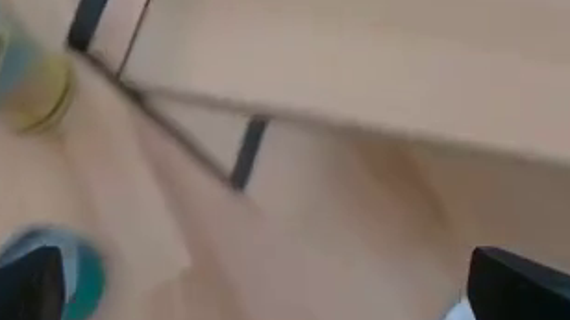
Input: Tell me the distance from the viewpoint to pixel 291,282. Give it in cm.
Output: around 34.7 cm
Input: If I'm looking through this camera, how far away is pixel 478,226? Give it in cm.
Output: around 33.2 cm
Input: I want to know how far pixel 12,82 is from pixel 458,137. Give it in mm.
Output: around 298 mm
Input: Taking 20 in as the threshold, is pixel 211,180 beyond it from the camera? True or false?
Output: false
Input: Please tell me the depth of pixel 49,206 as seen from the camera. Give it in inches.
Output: around 16.1 in
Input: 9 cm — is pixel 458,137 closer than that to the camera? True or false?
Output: false
